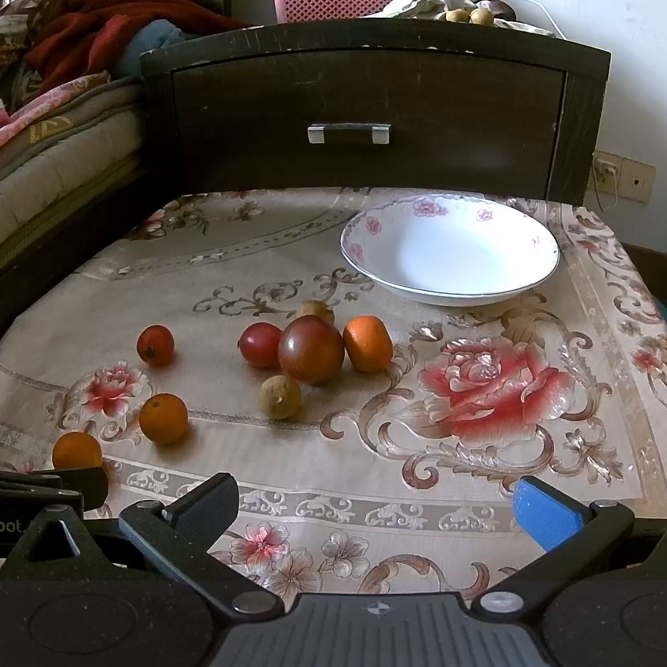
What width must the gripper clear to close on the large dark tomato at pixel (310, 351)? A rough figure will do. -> 4cm
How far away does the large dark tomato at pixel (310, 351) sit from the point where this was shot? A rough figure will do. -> 25cm
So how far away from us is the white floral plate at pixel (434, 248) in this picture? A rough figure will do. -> 38cm
